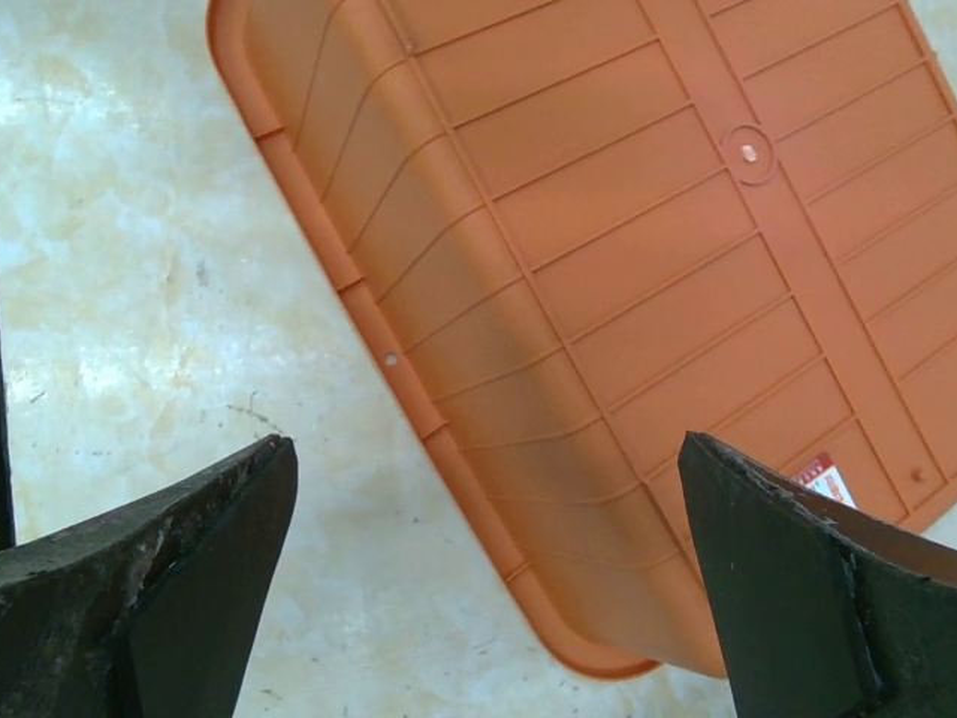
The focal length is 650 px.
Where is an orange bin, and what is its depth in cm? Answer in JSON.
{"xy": [651, 210], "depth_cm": 22.2}
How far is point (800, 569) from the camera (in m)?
0.09
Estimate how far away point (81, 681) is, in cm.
7.3
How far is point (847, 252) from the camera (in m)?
0.24
